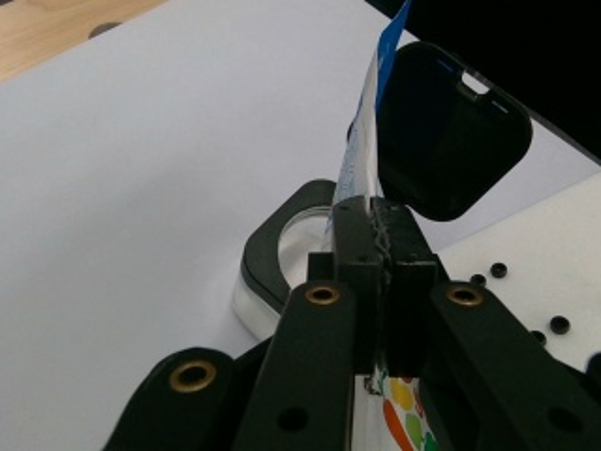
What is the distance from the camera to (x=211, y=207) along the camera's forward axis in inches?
11.45

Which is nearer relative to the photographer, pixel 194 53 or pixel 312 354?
pixel 312 354

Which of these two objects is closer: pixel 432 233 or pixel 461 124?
pixel 461 124

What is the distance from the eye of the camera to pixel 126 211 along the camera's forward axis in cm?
27.6

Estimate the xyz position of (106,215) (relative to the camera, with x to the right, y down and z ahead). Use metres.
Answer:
(-0.125, -0.007, 0.272)

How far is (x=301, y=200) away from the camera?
213mm

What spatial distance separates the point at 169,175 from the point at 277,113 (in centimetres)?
10.6

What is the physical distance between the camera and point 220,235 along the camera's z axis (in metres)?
0.283

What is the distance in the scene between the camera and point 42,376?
223mm

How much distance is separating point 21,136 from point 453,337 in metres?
0.317

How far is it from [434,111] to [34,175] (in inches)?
9.90

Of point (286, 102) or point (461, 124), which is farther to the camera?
point (286, 102)

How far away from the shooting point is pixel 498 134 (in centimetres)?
17.2

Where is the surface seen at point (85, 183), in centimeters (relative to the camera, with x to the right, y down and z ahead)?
(-14.2, -2.8, 27.9)

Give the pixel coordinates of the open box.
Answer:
[305,233]

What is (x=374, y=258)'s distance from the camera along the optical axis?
8.3cm

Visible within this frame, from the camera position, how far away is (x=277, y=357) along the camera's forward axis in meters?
0.059

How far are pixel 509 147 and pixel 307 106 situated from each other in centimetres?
21.5
